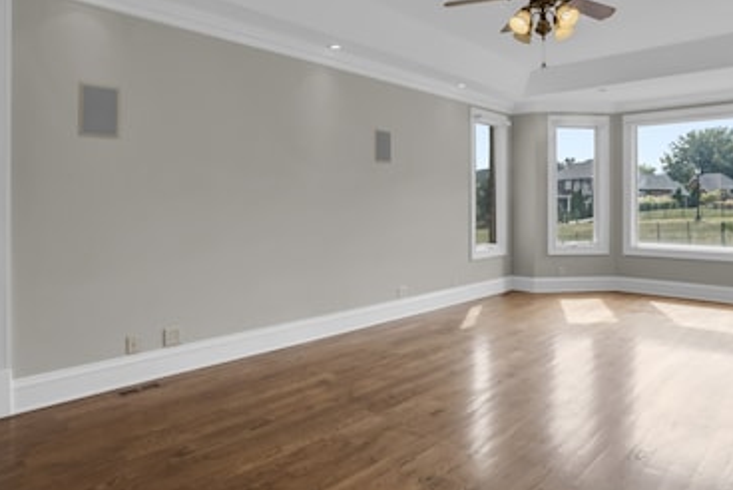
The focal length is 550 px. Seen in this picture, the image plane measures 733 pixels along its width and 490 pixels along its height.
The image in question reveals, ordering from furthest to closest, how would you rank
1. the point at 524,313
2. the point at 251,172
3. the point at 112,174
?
1. the point at 524,313
2. the point at 251,172
3. the point at 112,174

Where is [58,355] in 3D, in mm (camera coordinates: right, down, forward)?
(-1927, 680, 3702)

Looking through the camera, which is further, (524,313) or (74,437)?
(524,313)

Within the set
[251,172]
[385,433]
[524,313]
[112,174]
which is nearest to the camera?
[385,433]

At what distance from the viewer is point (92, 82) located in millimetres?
3684

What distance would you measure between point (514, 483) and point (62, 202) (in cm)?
312

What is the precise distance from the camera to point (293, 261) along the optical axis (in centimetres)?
495

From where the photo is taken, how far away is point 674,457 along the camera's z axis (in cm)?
277

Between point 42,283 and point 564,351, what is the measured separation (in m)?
3.90

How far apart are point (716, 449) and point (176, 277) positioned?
3.58 meters

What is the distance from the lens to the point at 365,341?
5.11 m

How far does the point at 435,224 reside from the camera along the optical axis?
21.1 feet

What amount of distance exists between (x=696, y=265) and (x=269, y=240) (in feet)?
17.9

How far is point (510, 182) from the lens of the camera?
24.9 ft

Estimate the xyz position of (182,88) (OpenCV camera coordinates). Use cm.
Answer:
(-135, -117, 411)

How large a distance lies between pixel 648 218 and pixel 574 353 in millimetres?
3648

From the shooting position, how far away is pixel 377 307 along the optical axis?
18.8 ft

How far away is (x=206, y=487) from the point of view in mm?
2655

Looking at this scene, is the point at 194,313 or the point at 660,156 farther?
the point at 660,156

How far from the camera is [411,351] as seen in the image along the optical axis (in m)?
4.78

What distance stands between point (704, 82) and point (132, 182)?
592 centimetres

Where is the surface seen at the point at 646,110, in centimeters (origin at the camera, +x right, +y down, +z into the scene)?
(376, -181, 702)

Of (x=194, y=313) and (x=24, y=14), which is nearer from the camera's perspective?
(x=24, y=14)
